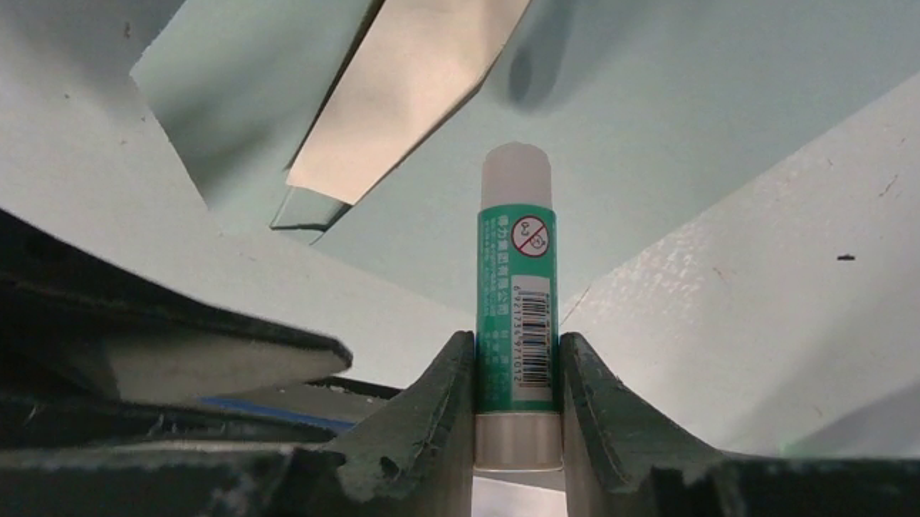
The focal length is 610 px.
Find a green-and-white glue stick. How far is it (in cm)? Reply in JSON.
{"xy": [517, 420], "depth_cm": 12.7}
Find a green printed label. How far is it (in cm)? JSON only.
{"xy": [517, 225], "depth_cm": 14.2}
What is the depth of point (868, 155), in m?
0.166
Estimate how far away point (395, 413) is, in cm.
9.1
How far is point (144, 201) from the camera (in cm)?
22.7
